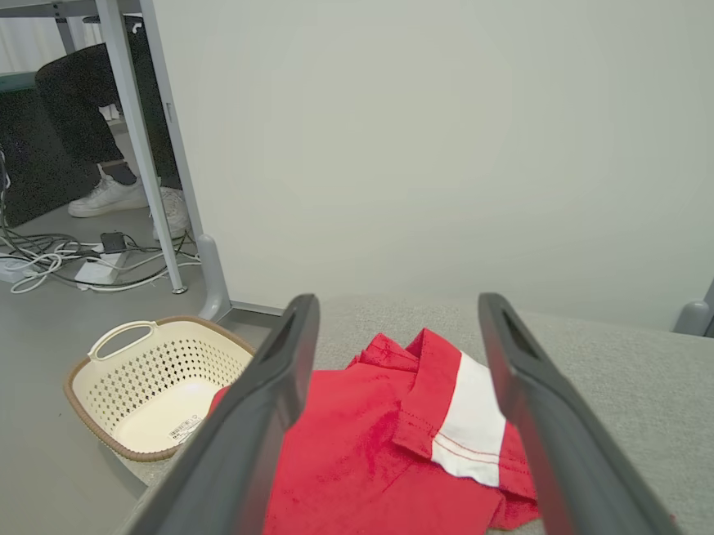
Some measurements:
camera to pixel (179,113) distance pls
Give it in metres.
approx. 0.795 m

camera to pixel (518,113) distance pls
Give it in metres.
approx. 0.593 m

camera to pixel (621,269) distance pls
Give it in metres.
approx. 0.646 m

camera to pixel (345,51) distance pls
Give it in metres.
approx. 0.639 m

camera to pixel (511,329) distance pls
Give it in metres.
approx. 0.089 m

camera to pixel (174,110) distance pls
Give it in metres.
approx. 0.795 m

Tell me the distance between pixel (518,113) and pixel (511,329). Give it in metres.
approx. 0.603 m

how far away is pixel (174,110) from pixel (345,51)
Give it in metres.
approx. 0.360 m

